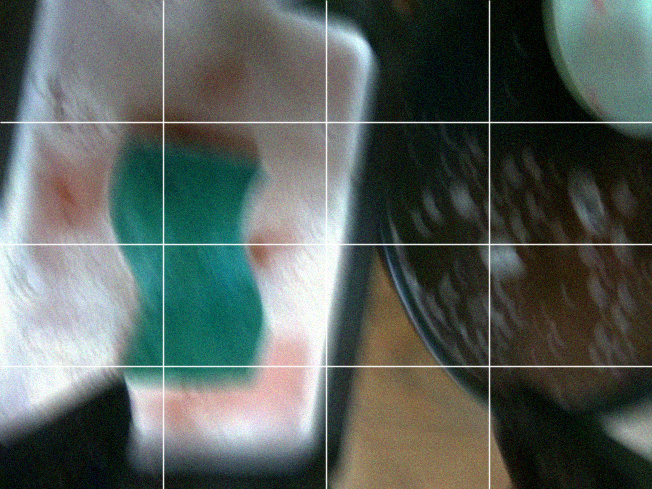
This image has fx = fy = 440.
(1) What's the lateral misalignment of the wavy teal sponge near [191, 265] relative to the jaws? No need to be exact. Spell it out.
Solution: six centimetres left
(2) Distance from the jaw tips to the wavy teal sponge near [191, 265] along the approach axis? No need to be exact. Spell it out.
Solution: twelve centimetres
